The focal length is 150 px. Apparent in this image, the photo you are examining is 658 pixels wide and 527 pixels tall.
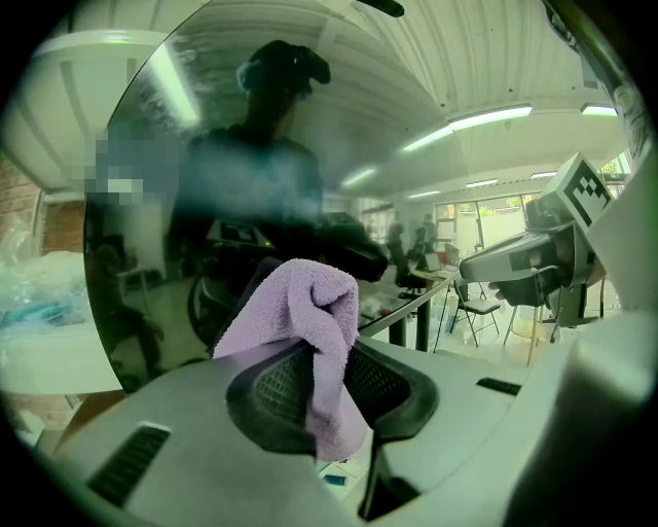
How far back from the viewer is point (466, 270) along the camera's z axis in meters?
0.14

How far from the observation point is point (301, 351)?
0.255ft

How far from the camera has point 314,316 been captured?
0.264 feet

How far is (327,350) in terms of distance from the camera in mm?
79

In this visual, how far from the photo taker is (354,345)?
8.7 cm

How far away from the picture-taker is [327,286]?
85 millimetres

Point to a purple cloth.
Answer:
[305, 310]
